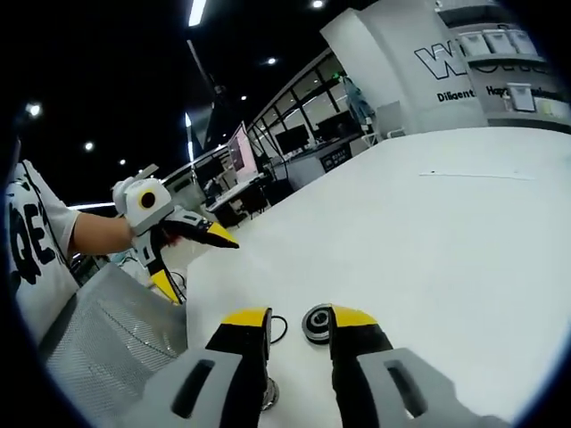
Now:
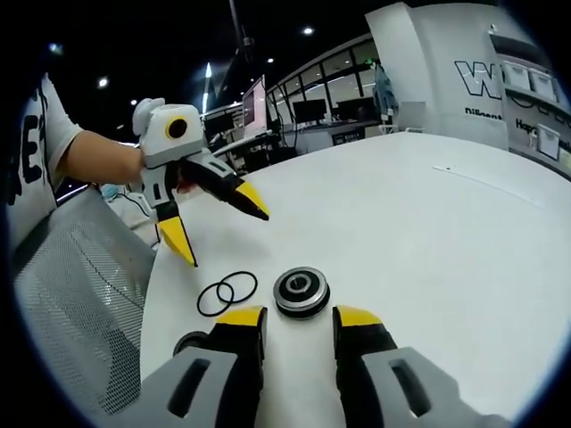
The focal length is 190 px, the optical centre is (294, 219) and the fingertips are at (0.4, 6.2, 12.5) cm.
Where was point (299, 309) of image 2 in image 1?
[325, 337]
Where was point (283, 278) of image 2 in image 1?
[307, 316]
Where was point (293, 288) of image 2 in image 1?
[316, 323]
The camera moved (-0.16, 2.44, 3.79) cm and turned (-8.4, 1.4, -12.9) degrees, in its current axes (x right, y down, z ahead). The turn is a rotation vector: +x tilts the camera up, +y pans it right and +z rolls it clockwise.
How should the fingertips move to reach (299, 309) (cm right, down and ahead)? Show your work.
Match in image 1: (325, 337)
Lens distortion: too large to triangulate
Estimated depth ≈ 12.3 cm
Right of the camera ≈ 0.4 cm
Down from the camera ≈ 6.4 cm
Offset = (right, down, depth) − fingertips = (0.4, 6.4, 12.3) − (0.4, 6.2, 12.5) = (0.0, 0.2, -0.2) cm
Between the fingers? yes
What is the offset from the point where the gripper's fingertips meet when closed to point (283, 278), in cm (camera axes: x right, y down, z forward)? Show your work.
Match in image 1: (307, 316)
Lens distortion: small
Without the rotation = (307, 316) rotated by (8.4, -1.4, 12.9) degrees = (284, 283)
Parallax in y = 283 − 278 = 5 px, too small to triangulate
Estimated depth ≈ 14.9 cm
Right of the camera ≈ -0.9 cm
Down from the camera ≈ 4.8 cm
Offset = (right, down, depth) − fingertips = (-0.9, 4.8, 14.9) − (0.4, 6.2, 12.5) = (-1.3, -1.4, 2.4) cm
Between the fingers? no
